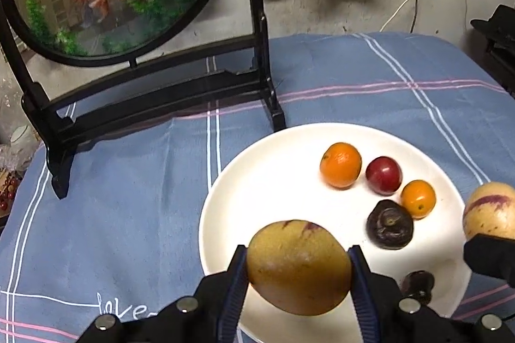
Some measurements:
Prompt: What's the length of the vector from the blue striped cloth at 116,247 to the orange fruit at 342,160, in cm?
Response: approx. 25.8 centimetres

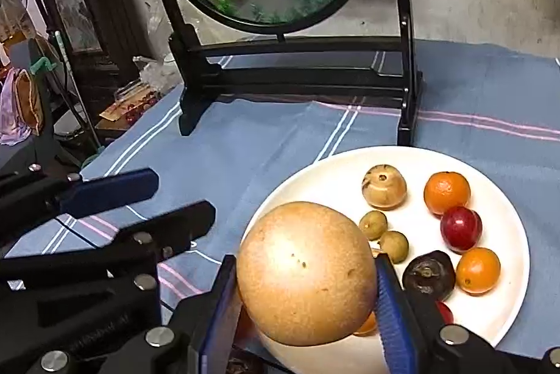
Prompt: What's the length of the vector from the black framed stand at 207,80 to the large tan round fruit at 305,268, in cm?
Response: approx. 53.9 centimetres

